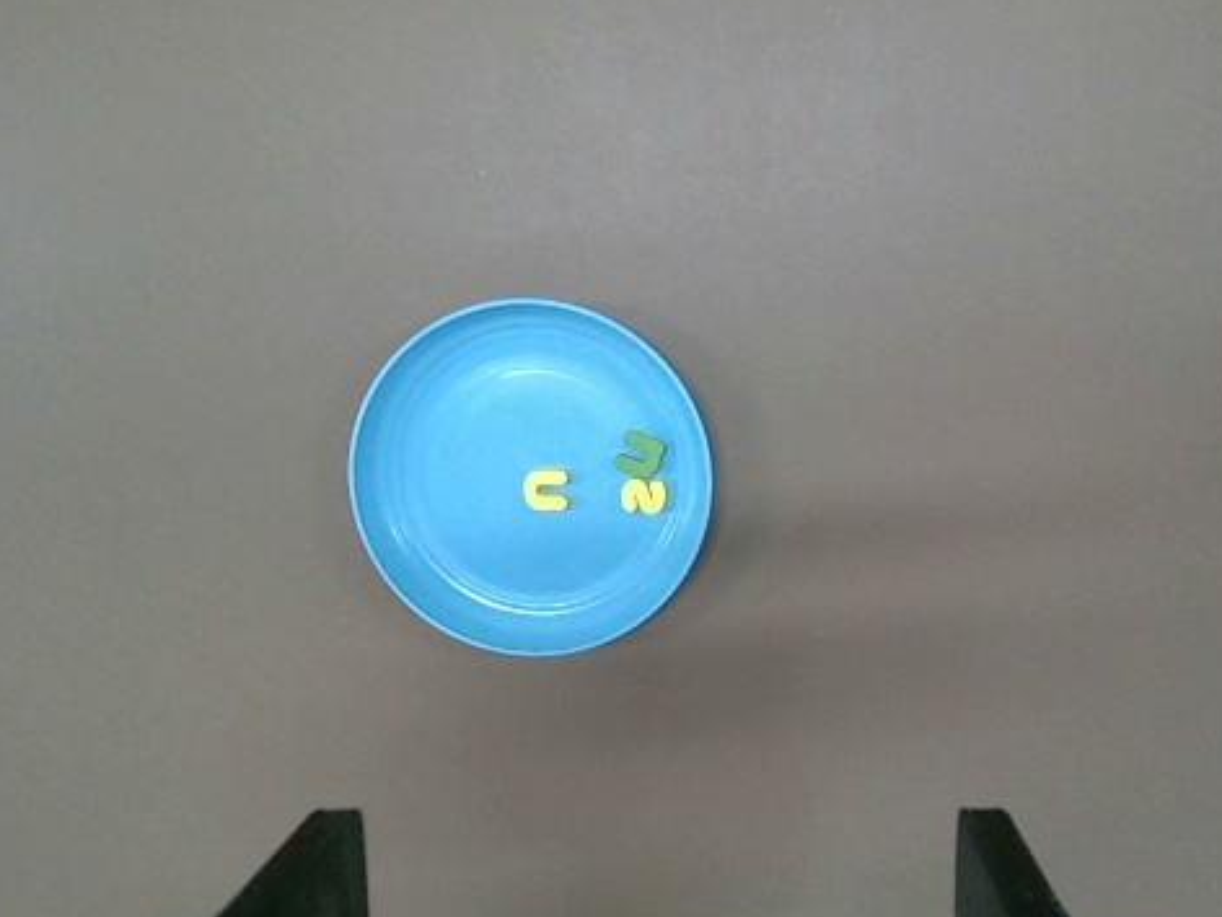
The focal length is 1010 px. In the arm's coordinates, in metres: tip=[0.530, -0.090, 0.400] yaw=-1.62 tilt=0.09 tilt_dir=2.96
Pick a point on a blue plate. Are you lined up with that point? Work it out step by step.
Blue plate: pixel (464, 415)
Going straight down, the gripper lands at: (718, 431)
Offset right in the image ≈ -0.142 m
Offset up in the image ≈ 0.013 m
Image right, in the arm's axes = (cos(yaw), sin(yaw)) = (cos(-1.62), sin(-1.62)) = (-0.049, -0.999)
Image up, in the arm's axes = (-sin(yaw), cos(yaw)) = (0.999, -0.049)
Move = offset right × image right + offset up × image up = -0.142 × (-0.049, -0.999) + 0.013 × (0.999, -0.049) = (0.020, 0.141) m
New position = tip + move = (0.530, -0.090) + (0.020, 0.141) = (0.550, 0.051) m
Length of the move = √(0.020² + 0.141²) = 0.142 m
Lined up (within 0.02 m)? 0.142 ≥ 0.02, so no
